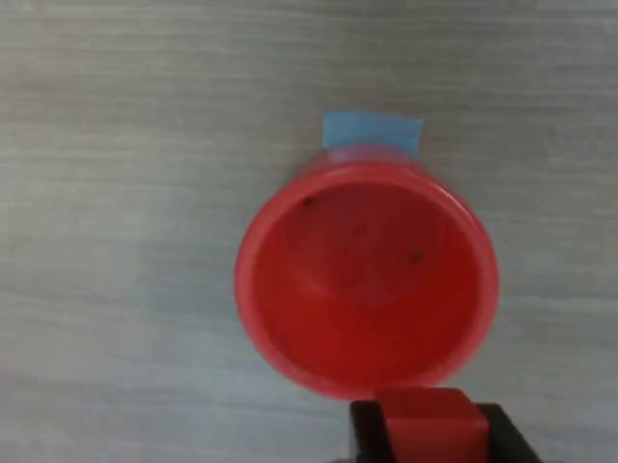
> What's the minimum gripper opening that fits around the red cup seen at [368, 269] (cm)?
9.4
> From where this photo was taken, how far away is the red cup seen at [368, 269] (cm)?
28.3
